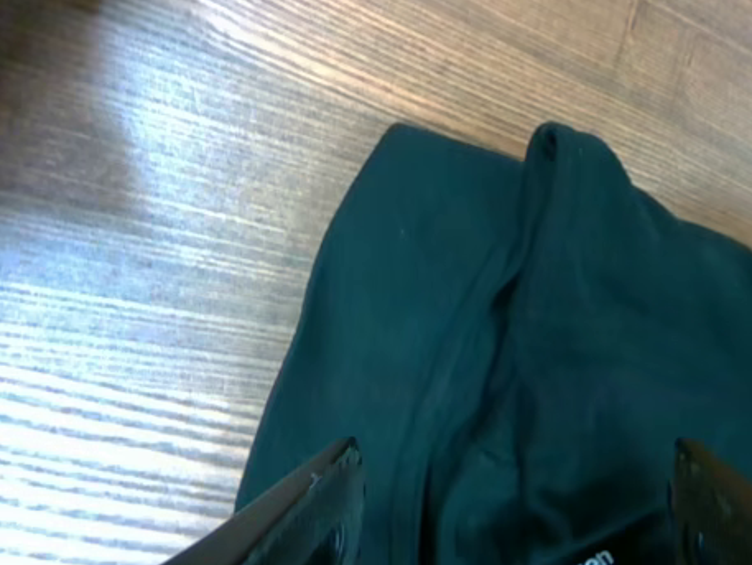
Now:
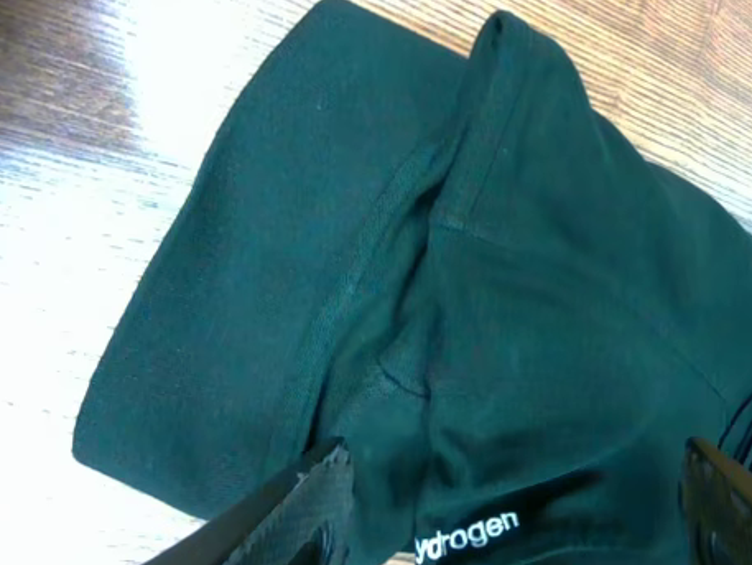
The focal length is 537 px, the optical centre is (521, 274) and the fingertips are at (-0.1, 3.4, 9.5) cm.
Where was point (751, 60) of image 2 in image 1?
[723, 107]
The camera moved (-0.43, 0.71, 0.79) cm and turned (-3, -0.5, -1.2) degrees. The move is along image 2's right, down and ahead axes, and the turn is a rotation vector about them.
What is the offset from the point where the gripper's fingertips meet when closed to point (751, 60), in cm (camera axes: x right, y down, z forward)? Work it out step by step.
Match in image 1: (723, 107)
Lens distortion: small, but the parallax is too slight for a reliable depth
Depth by eye ≈ 26.0 cm
Right of the camera ≈ 11.3 cm
Down from the camera ≈ -10.5 cm
From the fingertips = (right, down, depth) − fingertips = (11.3, -10.5, 26.0) − (-0.1, 3.4, 9.5) = (11.4, -13.9, 16.5) cm
Between the fingers? no
